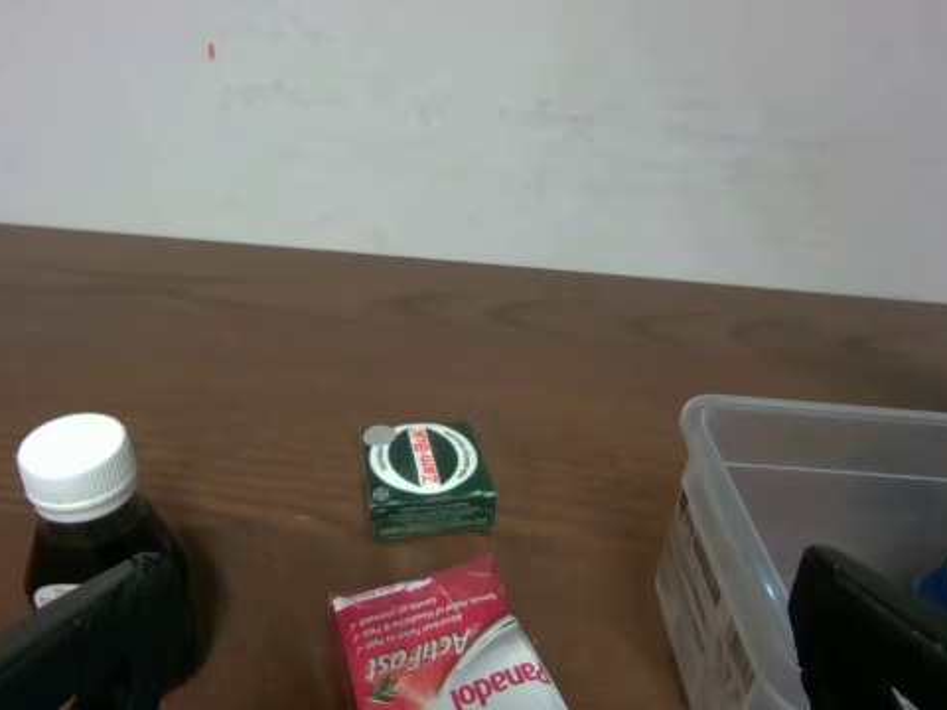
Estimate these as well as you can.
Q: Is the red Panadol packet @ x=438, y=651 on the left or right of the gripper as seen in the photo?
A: Left, I think.
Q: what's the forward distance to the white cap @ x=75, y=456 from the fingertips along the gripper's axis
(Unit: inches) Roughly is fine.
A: Around 3 in forward.
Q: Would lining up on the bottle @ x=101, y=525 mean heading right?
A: No.
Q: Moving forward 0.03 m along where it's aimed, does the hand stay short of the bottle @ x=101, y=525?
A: Yes.
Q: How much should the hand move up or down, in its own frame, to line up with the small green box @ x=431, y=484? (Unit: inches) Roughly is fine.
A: Move the gripper 5 in down.
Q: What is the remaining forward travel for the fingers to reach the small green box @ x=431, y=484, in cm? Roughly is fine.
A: Looks like 19 cm.
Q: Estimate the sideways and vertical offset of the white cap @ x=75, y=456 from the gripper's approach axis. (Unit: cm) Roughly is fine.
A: Go 12 cm to the left and 4 cm down.
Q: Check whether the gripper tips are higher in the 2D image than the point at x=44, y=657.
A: Yes.
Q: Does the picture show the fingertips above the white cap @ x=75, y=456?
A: No.
